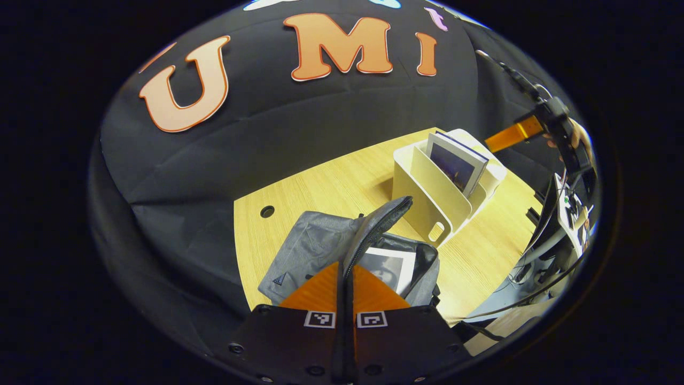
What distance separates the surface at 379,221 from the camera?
about 154 millimetres
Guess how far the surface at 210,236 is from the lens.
about 652 millimetres
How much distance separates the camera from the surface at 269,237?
about 507 millimetres
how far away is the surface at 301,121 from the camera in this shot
about 512 millimetres
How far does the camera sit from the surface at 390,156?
about 701 millimetres
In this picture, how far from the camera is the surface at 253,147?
about 504 millimetres
